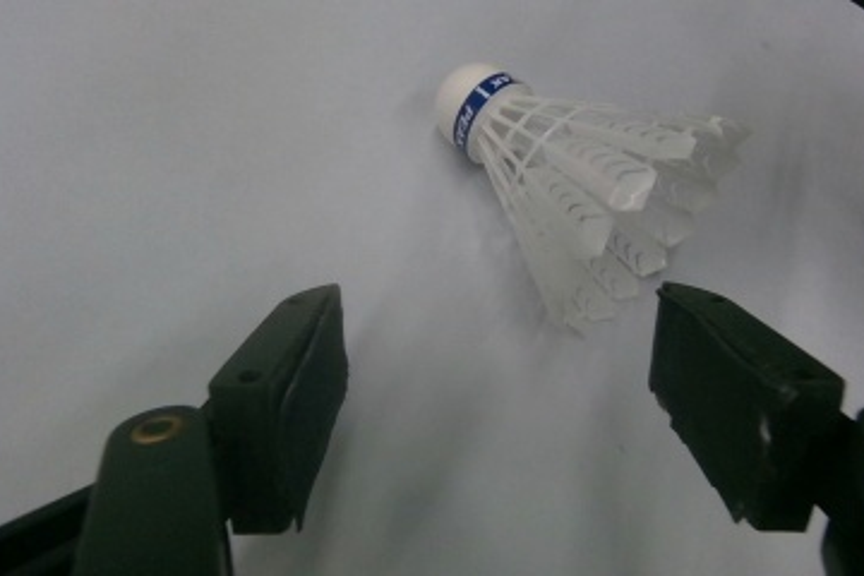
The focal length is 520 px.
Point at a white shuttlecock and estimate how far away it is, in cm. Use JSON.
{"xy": [603, 171], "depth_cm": 11.0}
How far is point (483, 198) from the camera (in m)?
0.159
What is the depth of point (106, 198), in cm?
12.9
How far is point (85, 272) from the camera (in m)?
0.120
